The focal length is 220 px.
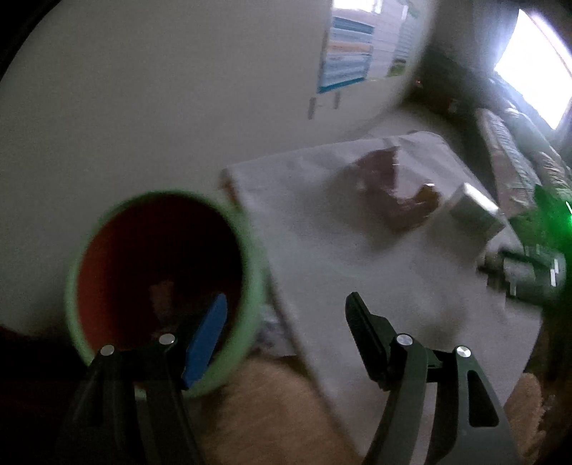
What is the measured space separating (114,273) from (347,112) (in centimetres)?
98.8

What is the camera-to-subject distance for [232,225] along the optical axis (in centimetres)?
21.6

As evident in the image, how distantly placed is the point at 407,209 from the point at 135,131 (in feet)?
1.353

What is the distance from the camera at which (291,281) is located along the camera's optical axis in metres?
0.217

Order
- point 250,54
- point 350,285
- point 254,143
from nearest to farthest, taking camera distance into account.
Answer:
point 350,285 < point 250,54 < point 254,143

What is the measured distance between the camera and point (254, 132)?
49.5 centimetres

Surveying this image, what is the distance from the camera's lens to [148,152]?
0.303 m

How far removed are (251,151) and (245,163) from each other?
0.265 metres

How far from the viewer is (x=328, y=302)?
209 millimetres

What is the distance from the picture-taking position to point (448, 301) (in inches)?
8.46

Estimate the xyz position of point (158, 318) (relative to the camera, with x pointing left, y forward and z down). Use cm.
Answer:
(18.4, 26.6, 11.0)

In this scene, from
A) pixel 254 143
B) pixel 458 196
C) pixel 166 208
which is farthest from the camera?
pixel 254 143

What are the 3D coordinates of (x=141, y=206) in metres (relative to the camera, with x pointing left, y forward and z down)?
(0.181, 0.231, -0.045)

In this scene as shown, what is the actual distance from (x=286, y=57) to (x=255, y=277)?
1.669 feet

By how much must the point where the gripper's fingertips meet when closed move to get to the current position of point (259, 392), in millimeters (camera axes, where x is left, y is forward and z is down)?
(21, 19, 88)

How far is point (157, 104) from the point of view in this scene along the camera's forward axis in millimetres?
256

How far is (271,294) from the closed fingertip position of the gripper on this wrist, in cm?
8.3

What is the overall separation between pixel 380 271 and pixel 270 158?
0.718 feet

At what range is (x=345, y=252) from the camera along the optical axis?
0.240 m

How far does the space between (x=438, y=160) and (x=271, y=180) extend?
36.6 cm

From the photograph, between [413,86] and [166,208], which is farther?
[413,86]

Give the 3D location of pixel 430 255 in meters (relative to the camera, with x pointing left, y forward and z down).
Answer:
(-0.191, 0.247, 0.018)

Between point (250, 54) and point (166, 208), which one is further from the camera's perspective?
point (250, 54)

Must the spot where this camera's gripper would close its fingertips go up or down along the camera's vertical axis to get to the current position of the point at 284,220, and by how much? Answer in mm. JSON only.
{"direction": "up", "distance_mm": 60}

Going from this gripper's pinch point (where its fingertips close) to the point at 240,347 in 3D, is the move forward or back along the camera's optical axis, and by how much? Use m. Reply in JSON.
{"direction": "forward", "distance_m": 0.021}

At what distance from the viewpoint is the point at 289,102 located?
1.692 feet

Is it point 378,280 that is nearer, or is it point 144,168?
point 378,280
